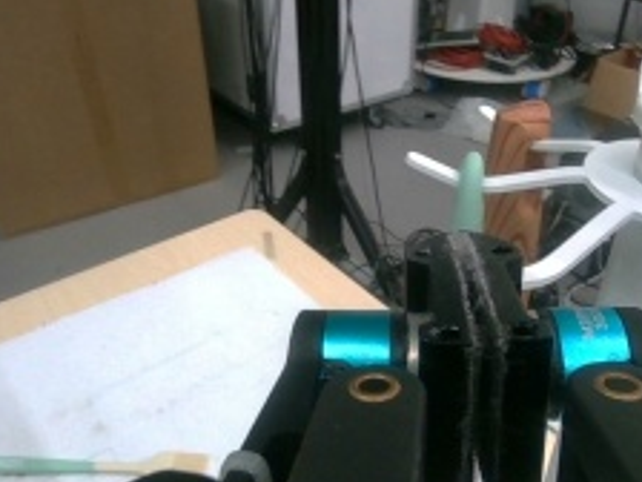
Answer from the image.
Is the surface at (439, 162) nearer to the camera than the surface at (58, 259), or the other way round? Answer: surface at (58, 259)
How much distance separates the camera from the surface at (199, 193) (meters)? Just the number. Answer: 2.22
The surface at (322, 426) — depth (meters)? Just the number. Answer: 0.06
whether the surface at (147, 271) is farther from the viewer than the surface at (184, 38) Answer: no
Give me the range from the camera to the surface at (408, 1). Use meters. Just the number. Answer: 2.58
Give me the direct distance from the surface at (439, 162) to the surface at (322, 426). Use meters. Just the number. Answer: 2.42
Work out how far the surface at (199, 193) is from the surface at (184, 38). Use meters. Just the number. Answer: 0.50
